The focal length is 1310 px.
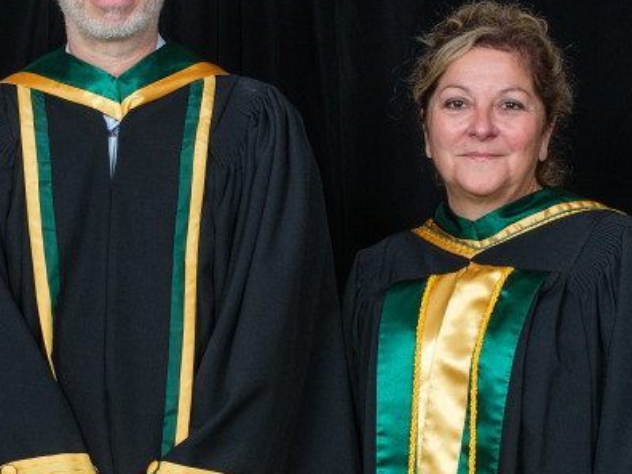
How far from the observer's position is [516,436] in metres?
2.45

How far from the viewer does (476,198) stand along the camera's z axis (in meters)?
2.65

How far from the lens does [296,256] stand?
2316mm

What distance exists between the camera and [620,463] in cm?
239

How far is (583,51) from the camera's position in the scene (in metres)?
3.49

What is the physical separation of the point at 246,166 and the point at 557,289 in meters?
0.62

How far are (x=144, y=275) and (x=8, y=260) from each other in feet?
0.83

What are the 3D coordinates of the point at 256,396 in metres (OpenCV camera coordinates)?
(-0.10, 0.27, 2.24)

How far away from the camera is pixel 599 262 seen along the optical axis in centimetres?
249

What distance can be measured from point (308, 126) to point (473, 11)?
90 cm

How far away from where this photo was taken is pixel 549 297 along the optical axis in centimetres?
250

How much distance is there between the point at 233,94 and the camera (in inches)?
96.4

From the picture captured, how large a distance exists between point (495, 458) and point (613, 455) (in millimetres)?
203

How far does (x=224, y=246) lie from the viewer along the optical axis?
237cm

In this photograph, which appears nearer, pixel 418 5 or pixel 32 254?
pixel 32 254

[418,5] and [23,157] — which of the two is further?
[418,5]

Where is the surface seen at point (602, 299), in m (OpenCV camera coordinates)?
(0.51, 0.11, 2.47)

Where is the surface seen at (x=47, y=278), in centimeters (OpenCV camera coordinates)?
(-48, 8, 231)

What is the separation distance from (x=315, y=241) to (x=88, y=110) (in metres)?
0.48

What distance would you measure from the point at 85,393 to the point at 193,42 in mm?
1341

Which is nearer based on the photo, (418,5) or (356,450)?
(356,450)
